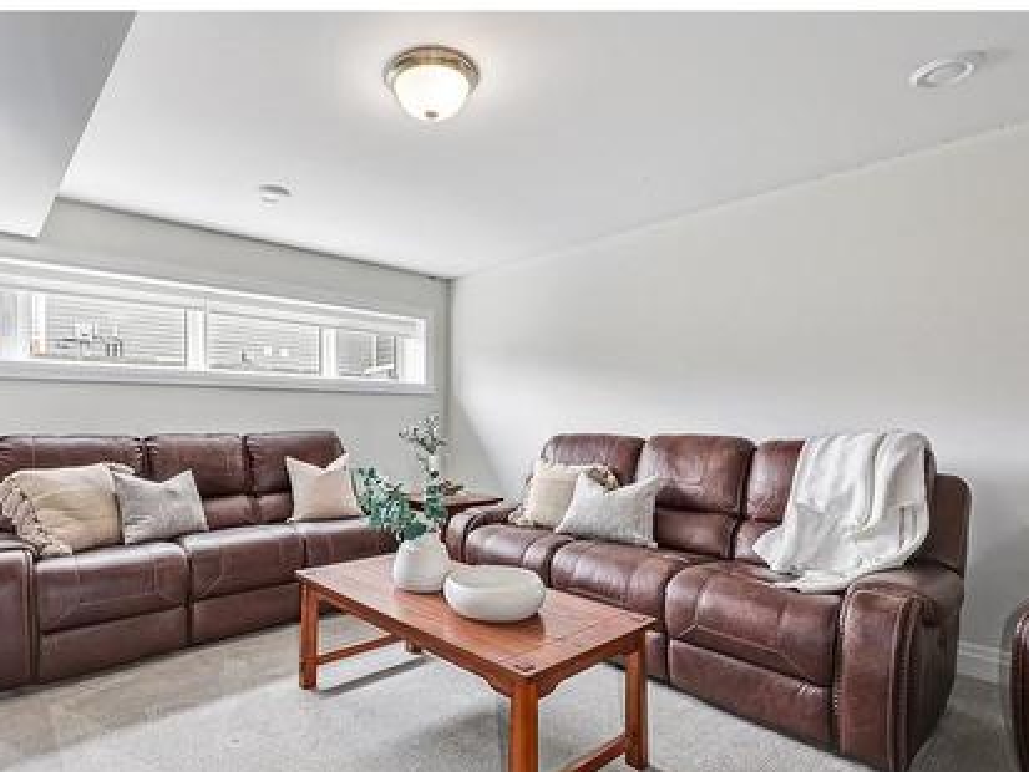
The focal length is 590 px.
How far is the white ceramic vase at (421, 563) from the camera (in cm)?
213.9
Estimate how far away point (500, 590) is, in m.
1.836
